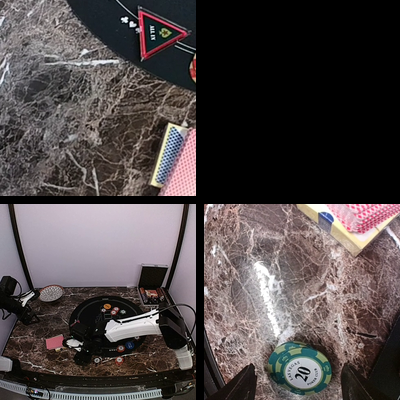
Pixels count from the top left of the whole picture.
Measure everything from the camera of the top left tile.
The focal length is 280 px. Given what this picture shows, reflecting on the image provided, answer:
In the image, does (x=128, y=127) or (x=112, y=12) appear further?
(x=112, y=12)

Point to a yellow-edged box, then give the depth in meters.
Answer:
(166, 153), 0.264 meters

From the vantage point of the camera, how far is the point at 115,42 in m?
0.32

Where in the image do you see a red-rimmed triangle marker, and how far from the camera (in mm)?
(159, 31), 312 mm

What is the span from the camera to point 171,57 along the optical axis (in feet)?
1.01

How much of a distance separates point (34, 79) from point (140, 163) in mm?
152

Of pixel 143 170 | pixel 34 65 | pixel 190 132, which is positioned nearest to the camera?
pixel 190 132

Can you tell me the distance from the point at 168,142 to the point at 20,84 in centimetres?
17.9

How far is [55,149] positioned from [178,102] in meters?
0.14

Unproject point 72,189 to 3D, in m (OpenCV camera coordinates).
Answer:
(-0.028, 0.096, 0.282)

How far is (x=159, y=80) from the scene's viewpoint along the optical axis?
0.30 meters

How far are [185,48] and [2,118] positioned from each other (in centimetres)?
22.5

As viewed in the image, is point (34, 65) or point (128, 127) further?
point (34, 65)

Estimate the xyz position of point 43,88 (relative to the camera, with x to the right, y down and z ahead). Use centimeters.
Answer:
(-6.2, -1.1, 31.4)

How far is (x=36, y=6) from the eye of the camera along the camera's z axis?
13.56 inches

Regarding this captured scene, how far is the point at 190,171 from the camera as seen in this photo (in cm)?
24.2

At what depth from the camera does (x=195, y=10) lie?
12.68 inches

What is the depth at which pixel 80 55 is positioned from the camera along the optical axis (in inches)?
12.61

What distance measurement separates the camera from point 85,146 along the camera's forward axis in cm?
29.3
